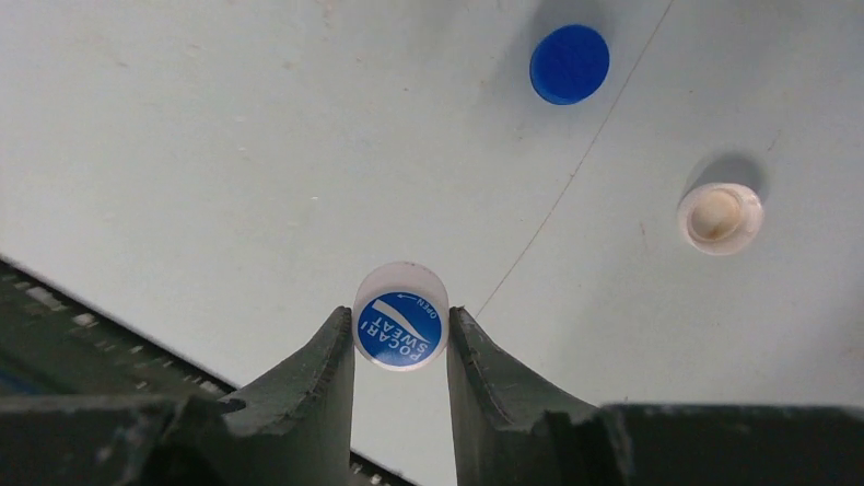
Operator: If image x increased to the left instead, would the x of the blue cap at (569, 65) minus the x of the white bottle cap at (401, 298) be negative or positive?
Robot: negative
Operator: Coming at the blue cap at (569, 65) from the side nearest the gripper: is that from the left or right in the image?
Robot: left
